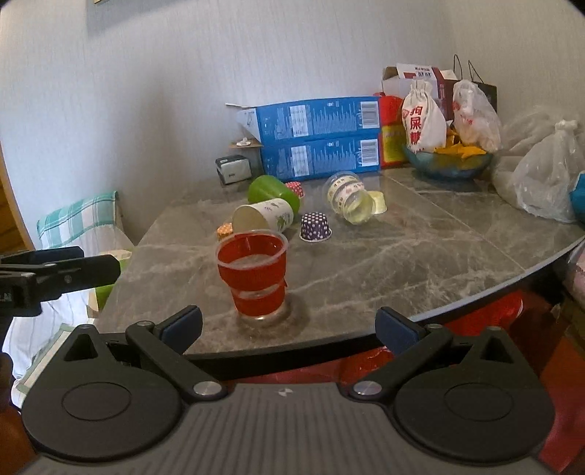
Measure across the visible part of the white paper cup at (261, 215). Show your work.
Actual span ≈ 9.5 cm
Opposite edges: (232, 216), (293, 215)
Span in pixels = √((293 - 232)² + (216 - 215)²) = 61 px
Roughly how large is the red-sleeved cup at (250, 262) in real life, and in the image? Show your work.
Actual span ≈ 8.7 cm
Opposite edges: (247, 315), (253, 231)
Span in pixels = √((253 - 247)² + (315 - 231)²) = 84 px
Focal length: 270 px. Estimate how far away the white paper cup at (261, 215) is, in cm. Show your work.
Distance = focal length × actual span / span in pixels = 270 × 9.5 / 61 = 42.0 cm
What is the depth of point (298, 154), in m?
0.650
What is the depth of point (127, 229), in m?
0.923
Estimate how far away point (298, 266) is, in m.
0.352
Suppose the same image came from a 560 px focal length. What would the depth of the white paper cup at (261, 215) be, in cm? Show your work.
Distance = focal length × actual span / span in pixels = 560 × 9.5 / 61 = 87.2 cm
